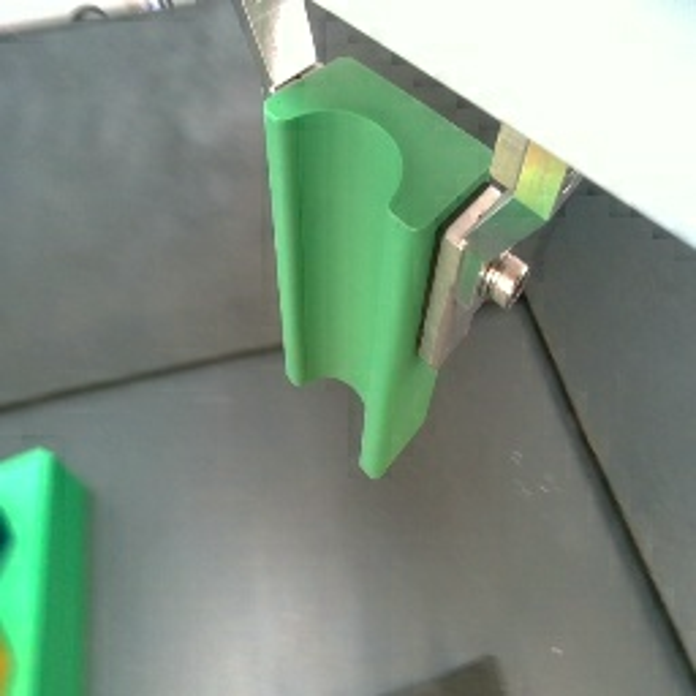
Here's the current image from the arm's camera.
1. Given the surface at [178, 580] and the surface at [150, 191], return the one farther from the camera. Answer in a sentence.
Checking the surface at [178, 580] against the surface at [150, 191], the farther from the camera turns out to be the surface at [150, 191].
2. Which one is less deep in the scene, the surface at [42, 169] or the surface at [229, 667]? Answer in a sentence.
Looking at the surface at [42, 169] and the surface at [229, 667], the camera sits closer to the surface at [229, 667].
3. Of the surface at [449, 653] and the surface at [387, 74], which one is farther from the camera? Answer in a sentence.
In terms of distance to the camera, between the surface at [387, 74] and the surface at [449, 653] the larger belongs to the surface at [387, 74].
